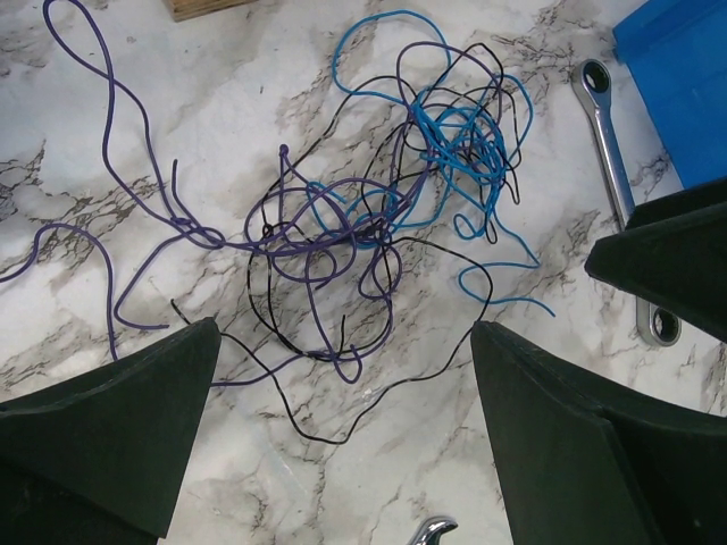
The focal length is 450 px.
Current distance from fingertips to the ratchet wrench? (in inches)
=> The fingertips are 11.9 in from the ratchet wrench.
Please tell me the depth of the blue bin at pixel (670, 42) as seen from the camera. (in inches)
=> The blue bin sits about 13.5 in away.
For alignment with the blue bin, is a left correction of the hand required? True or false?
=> False.
